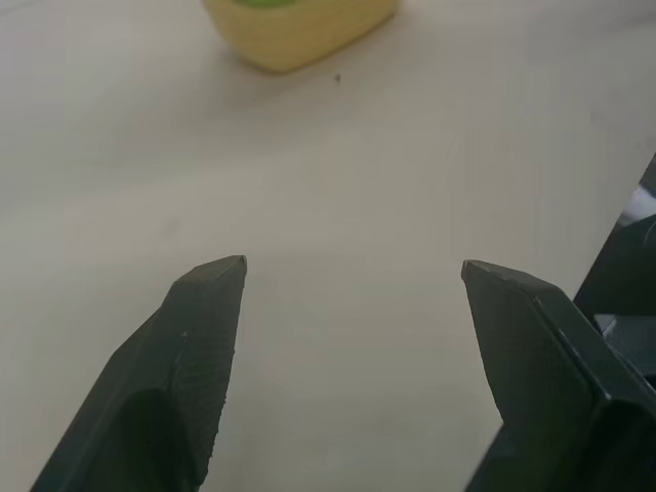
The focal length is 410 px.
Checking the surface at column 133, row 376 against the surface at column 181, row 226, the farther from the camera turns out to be the surface at column 181, row 226.
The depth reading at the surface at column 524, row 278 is 8 centimetres.
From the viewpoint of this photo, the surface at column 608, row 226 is 14 centimetres away.
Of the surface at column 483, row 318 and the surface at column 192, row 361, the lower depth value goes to the surface at column 192, row 361.
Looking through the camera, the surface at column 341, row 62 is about 21 centimetres away.
